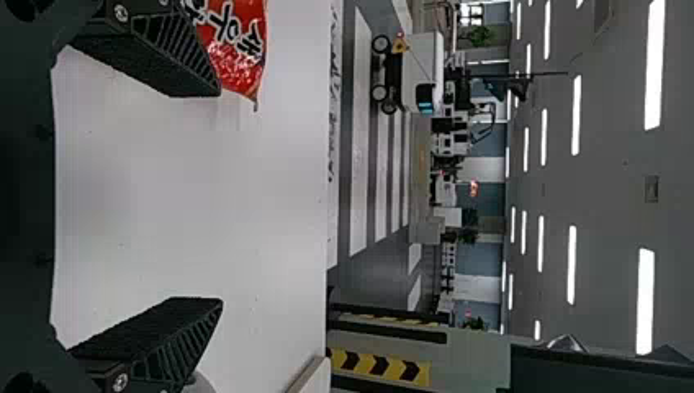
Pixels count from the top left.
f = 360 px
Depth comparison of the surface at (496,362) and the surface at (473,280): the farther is the surface at (473,280).
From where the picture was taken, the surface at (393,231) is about 17 ft away.
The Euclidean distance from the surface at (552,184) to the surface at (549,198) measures 1 ft.
